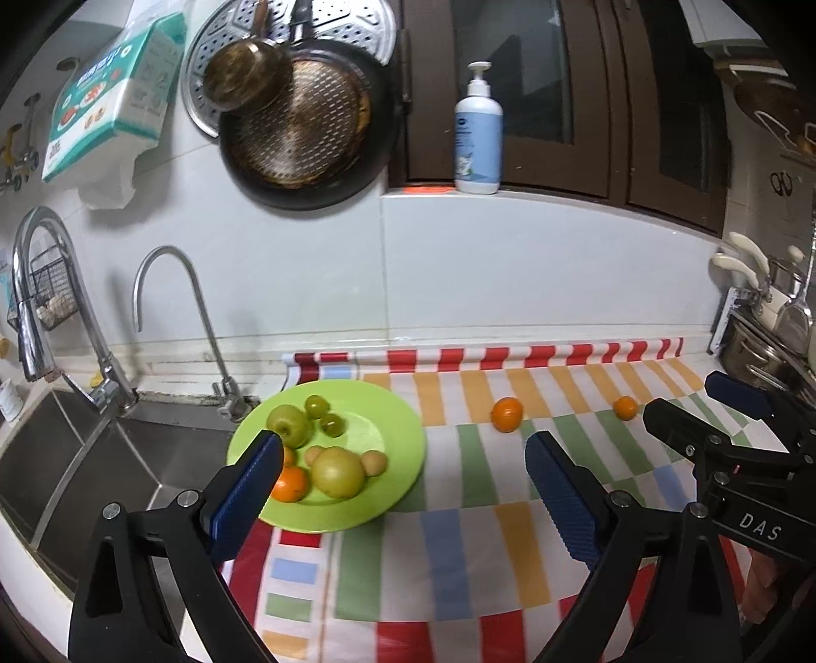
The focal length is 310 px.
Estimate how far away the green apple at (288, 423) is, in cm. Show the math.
Real size ≈ 5.0 cm
Edge pixels: (273, 409), (307, 441)
Apparent size = √((307 - 273)² + (441 - 409)²) = 47 px
Distance from the camera = focal length × real size / apparent size = 310 × 5.0 / 47 = 33.0 cm
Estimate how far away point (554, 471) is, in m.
0.087
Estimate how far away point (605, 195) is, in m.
0.401
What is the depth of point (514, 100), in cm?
34.0
